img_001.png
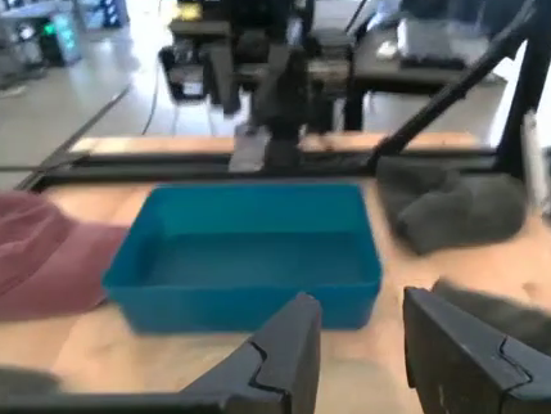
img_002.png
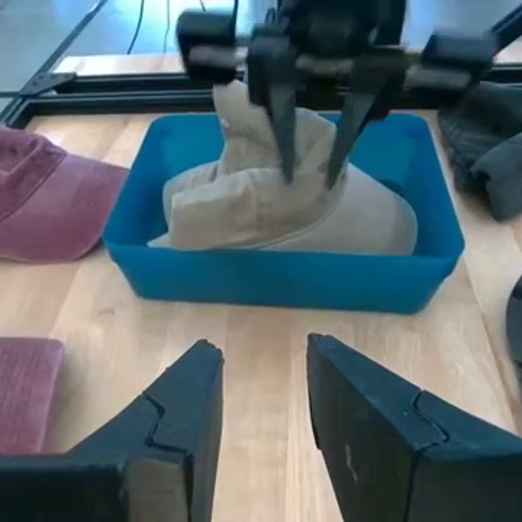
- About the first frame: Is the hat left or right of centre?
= left
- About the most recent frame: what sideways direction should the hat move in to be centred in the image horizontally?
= right
